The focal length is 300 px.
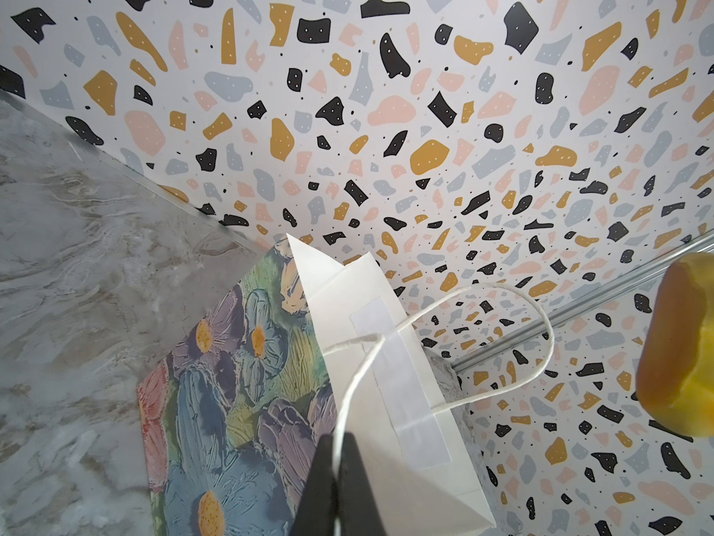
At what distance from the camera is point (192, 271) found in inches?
17.21

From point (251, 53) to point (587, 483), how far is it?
1.00 meters

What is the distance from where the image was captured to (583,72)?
1.540 feet

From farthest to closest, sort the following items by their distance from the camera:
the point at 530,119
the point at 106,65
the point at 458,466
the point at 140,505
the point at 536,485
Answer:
1. the point at 536,485
2. the point at 530,119
3. the point at 106,65
4. the point at 140,505
5. the point at 458,466

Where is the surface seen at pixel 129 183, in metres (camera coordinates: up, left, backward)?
(0.121, 0.351, -0.439)

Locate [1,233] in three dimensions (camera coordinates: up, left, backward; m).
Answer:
(0.034, 0.376, -0.288)

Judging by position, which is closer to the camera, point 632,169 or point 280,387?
point 280,387

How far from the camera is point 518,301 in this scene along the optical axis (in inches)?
32.03

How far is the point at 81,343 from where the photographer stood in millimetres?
290

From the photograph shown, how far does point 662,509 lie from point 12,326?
104.6cm

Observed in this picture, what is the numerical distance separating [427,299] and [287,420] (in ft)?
2.11

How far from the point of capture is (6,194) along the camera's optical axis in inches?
12.23

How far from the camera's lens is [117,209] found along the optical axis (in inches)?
15.81

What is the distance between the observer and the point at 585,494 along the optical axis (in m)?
0.68

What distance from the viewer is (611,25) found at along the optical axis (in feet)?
1.43

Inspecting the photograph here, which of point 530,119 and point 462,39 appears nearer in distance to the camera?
point 462,39

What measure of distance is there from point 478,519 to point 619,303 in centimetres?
83.1
